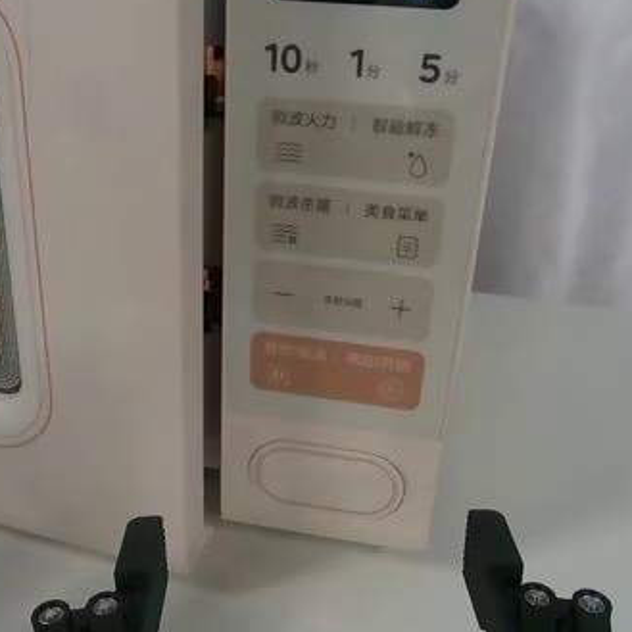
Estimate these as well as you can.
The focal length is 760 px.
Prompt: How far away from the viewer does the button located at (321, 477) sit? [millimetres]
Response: 281 mm or so.

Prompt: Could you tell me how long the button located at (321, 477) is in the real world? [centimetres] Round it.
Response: My estimate is 6 cm.

